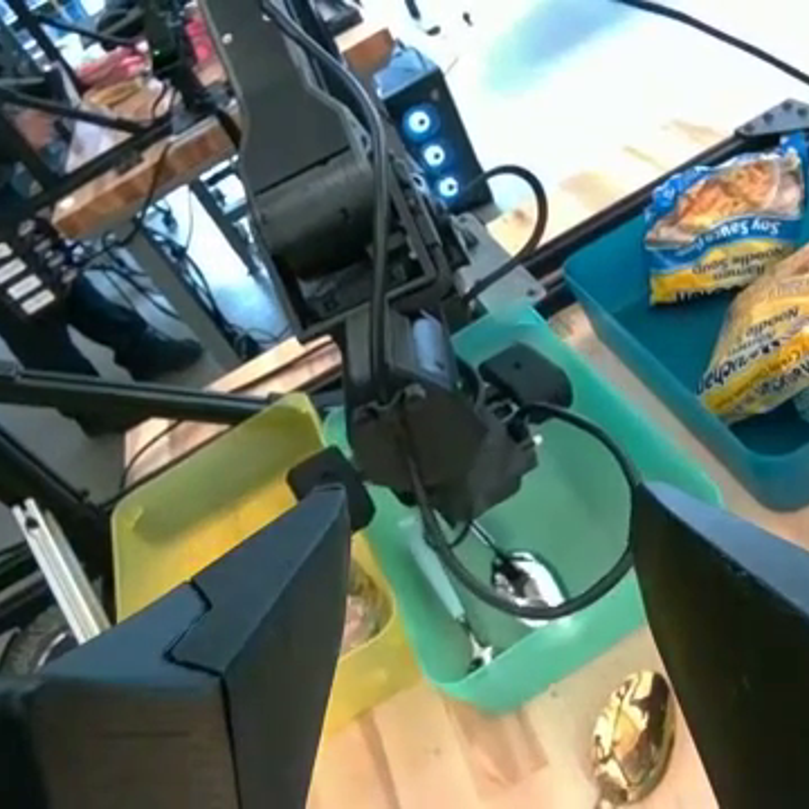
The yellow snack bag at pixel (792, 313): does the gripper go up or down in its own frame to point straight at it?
Down.
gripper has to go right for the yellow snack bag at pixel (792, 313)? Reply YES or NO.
YES.
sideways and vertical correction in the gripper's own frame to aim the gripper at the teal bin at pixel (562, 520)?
Right 75 millimetres and down 193 millimetres.
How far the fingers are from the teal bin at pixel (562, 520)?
397 millimetres.
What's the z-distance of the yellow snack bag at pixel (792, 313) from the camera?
416 millimetres.
